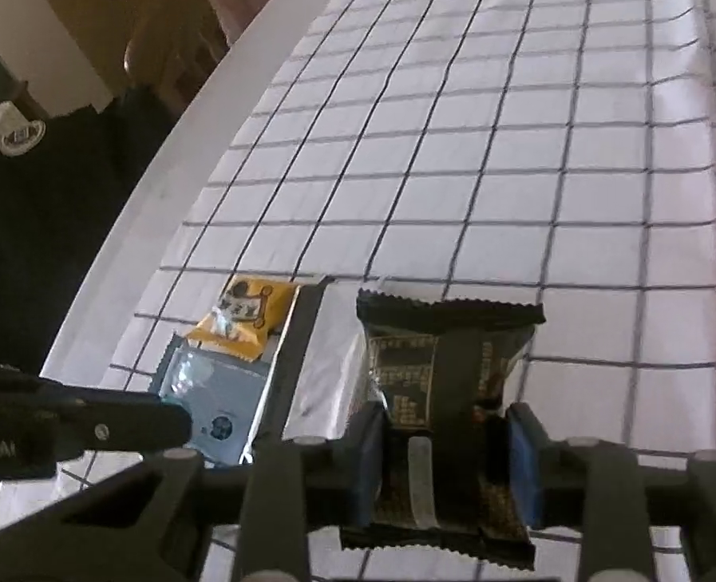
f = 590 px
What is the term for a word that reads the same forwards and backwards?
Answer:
Such a word is called a palindrome.
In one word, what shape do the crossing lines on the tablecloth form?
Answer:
Squares
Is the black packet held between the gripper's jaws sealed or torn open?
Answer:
The black packet appears to be sealed.
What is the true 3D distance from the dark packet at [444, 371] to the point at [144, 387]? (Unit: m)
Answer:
0.258 meters
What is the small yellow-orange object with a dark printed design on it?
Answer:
A small wrapped packet
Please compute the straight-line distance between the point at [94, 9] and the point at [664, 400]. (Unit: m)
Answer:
2.362 meters
